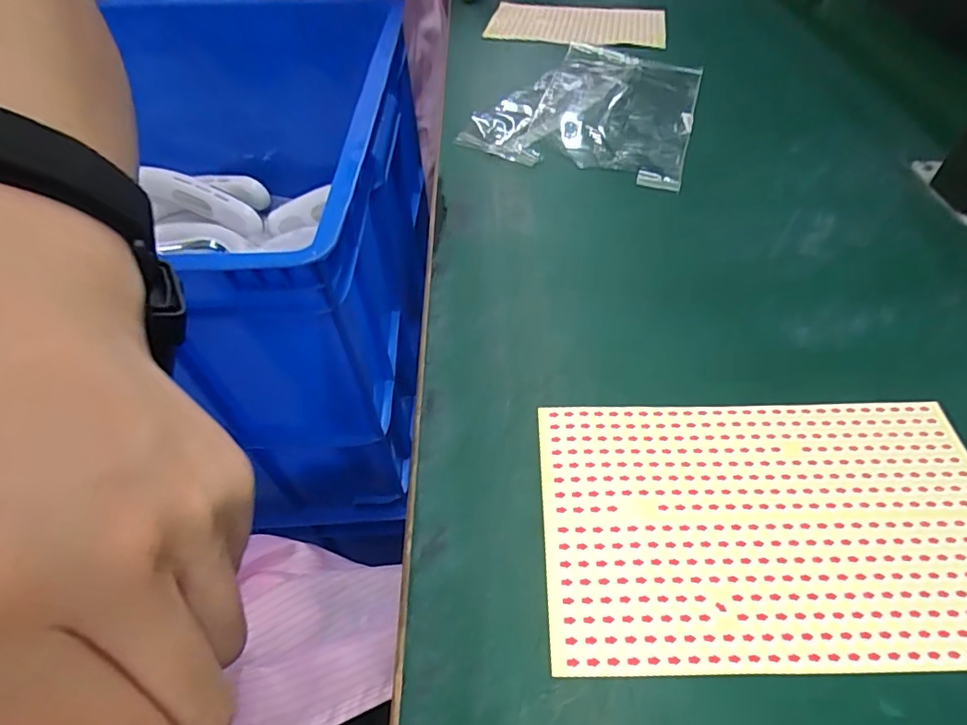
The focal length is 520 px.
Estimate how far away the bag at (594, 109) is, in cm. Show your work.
Opposite edges: (458, 135), (683, 176)
Actual span ≈ 19.3 cm
Span in pixels = √((683 − 458)² + (176 − 135)²) = 229 px
Depth = focal length × actual span / span in pixels = 520 × 19.3 / 229 = 43.8 cm
